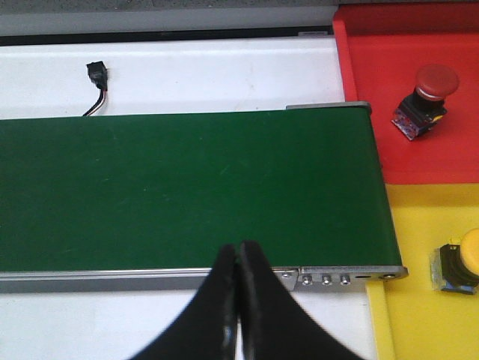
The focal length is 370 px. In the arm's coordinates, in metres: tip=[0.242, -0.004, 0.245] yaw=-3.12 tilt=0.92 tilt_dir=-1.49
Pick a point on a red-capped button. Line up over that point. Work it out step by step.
Red-capped button: at (436, 80)
Spot straight below the gripper: (265, 343)
Offset right in the picture ≈ 0.170 m
Offset up in the picture ≈ 0.216 m
Picture right, in the arm's axes = (cos(yaw), sin(yaw)) = (cos(-3.12), sin(-3.12)) = (-1.000, -0.022)
Picture up, in the arm's axes = (-sin(yaw), cos(yaw)) = (0.022, -1.000)
Move = offset right × picture right + offset up × picture up = 0.170 × (-1.000, -0.022) + 0.216 × (0.022, -1.000) = (-0.165, -0.220) m
Target = tip + move = (0.242, -0.004) + (-0.165, -0.220) = (0.077, -0.224) m
Length of the move = √((-0.165)² + (-0.220)²) = 0.275 m
Lined up to begin with (within 0.02 m)? 0.275 ≥ 0.02, so no
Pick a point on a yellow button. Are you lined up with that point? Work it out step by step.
Yellow button: at (469, 243)
Spot straight below the gripper: (265, 343)
Offset right in the picture ≈ 0.152 m
Offset up in the picture ≈ 0.063 m
Picture right, in the arm's axes = (cos(yaw), sin(yaw)) = (cos(-3.12), sin(-3.12)) = (-1.000, -0.022)
Picture up, in the arm's axes = (-sin(yaw), cos(yaw)) = (0.022, -1.000)
Move = offset right × picture right + offset up × picture up = 0.152 × (-1.000, -0.022) + 0.063 × (0.022, -1.000) = (-0.151, -0.066) m
Target = tip + move = (0.242, -0.004) + (-0.151, -0.066) = (0.091, -0.070) m
Length of the move = √((-0.151)² + (-0.066)²) = 0.165 m
Lined up (within 0.02 m)? 0.165 ≥ 0.02, so no
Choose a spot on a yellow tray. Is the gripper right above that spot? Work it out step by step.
Yellow tray: at (421, 322)
Spot straight below the gripper: (265, 343)
Offset right in the picture ≈ 0.129 m
Offset up in the picture ≈ 0.021 m
Picture right, in the arm's axes = (cos(yaw), sin(yaw)) = (cos(-3.12), sin(-3.12)) = (-1.000, -0.022)
Picture up, in the arm's axes = (-sin(yaw), cos(yaw)) = (0.022, -1.000)
Move = offset right × picture right + offset up × picture up = 0.129 × (-1.000, -0.022) + 0.021 × (0.022, -1.000) = (-0.129, -0.024) m
Target = tip + move = (0.242, -0.004) + (-0.129, -0.024) = (0.113, -0.028) m
Length of the move = √((-0.129)² + (-0.024)²) = 0.131 m
Lined up (within 0.02 m)? 0.131 ≥ 0.02, so no
